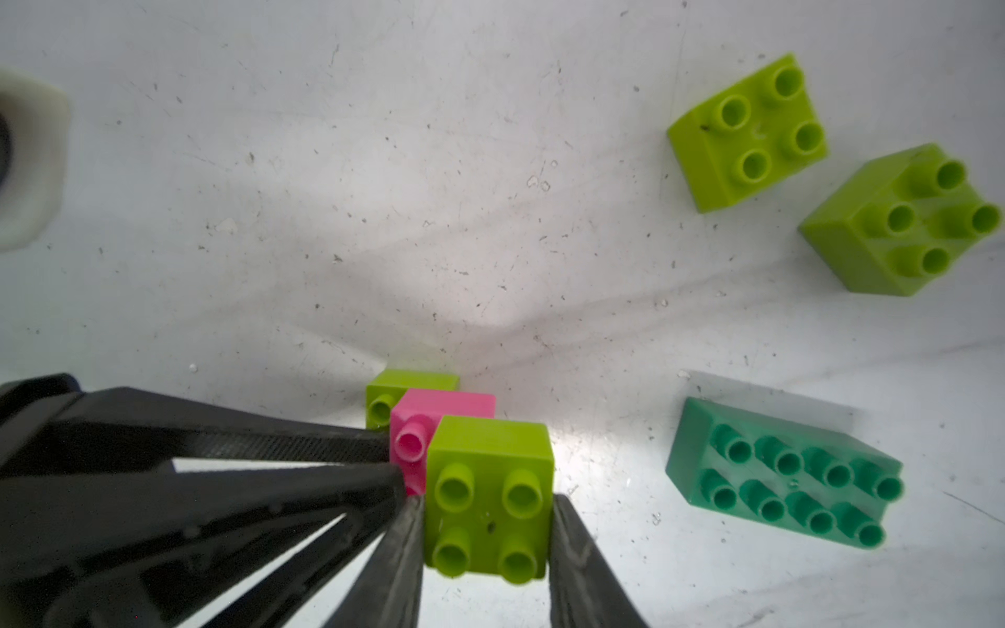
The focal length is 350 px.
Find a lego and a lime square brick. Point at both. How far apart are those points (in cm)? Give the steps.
Lego: at (783, 474), depth ≈ 11.5 cm
Lime square brick: at (490, 463), depth ≈ 8.5 cm
Offset across the image ≈ 9.7 cm
Depth offset = 11.5 − 8.5 = 3.0 cm
Total distance = √(offset across the image² + depth offset²) = √(9.7² + 3.0²) = 10.2 cm
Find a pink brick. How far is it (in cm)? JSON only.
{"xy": [424, 406], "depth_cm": 11.1}
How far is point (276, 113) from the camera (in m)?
0.137
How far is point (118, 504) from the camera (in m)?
0.067
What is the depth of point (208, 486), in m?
0.076
